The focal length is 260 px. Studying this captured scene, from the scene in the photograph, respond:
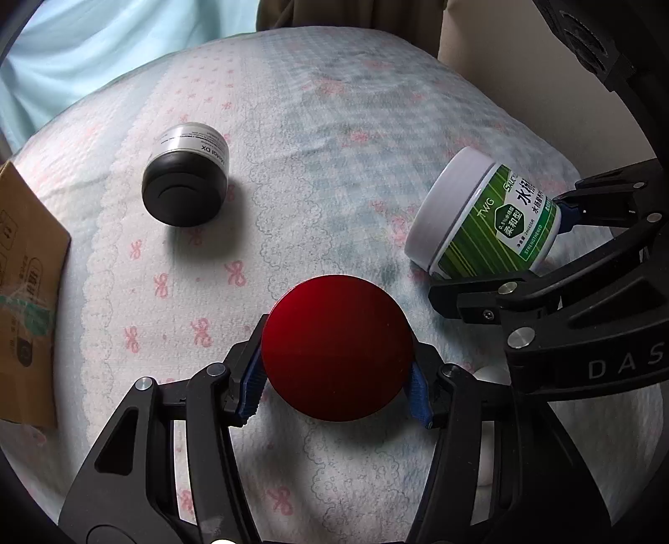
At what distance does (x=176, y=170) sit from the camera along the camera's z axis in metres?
0.11

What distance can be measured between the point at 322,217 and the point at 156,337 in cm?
11.8

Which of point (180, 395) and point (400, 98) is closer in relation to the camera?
point (180, 395)

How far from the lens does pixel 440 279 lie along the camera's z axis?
0.11 meters

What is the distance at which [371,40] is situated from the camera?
363 millimetres

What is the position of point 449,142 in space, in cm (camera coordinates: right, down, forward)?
(9.9, -9.7, 19.0)

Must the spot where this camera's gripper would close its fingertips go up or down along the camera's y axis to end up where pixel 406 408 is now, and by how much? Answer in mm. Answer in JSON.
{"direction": "down", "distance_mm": 36}

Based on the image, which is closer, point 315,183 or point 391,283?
point 391,283

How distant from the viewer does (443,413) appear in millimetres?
61

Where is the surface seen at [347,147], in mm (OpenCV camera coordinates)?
(10, -81, 181)

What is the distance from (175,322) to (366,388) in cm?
10.3

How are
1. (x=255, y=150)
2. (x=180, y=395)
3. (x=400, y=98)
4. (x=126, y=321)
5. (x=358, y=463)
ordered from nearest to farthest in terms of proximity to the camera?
(x=180, y=395)
(x=358, y=463)
(x=126, y=321)
(x=255, y=150)
(x=400, y=98)

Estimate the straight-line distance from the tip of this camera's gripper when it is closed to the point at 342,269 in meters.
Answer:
0.03

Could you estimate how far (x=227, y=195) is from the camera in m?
0.16

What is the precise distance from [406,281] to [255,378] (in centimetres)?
8.8

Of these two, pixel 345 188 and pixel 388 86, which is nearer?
pixel 345 188

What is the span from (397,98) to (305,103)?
94mm

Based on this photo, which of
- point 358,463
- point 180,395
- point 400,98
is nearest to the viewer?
point 180,395

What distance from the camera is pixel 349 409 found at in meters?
0.08

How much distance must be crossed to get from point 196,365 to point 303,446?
0.211 feet

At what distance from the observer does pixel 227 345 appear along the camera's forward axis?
4.45 inches

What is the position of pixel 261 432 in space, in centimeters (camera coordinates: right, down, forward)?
(-3.3, 8.0, 9.3)

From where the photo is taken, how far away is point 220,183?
0.425 ft

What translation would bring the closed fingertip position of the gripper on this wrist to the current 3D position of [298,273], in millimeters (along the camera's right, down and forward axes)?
(-18, -26, 2)

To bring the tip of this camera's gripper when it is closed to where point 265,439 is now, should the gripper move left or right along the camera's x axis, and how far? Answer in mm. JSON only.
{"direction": "left", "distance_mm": 31}

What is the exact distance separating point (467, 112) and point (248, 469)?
1.121 feet

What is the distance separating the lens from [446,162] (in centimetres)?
17.9
